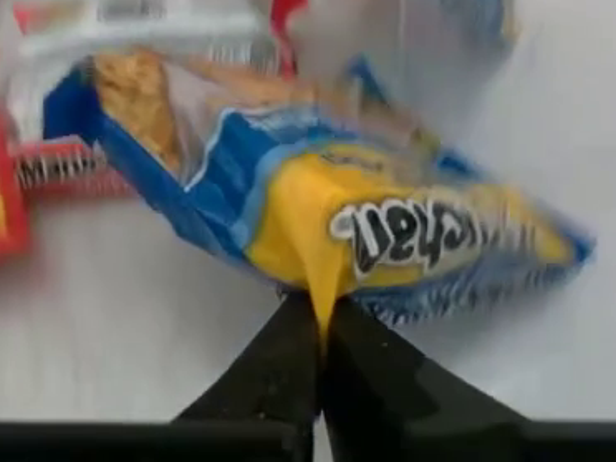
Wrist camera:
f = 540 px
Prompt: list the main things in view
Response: snack packet, gripper jaws, red and white packaging, white surface

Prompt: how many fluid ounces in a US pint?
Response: There are 16 US fluid ounces in a US pint.

Prompt: which one is more distant the point at column 254, row 350 or the blue-yellow packet at column 389, row 234
Response: the blue-yellow packet at column 389, row 234

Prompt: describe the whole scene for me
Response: A blurry close-up shows a blue and yellow snack packet right at the tips of a dark gripper. Behind it, red and white packaging sits on the left, and a pale, mostly clear packet is near the top. Everything is over a plain white surface.

Prompt: Relative to the point at column 361, row 322, how far back does the point at column 565, row 27 sit?
Response: 6.8 inches

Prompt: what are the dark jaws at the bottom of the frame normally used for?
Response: They're used for gripping and picking up objects.

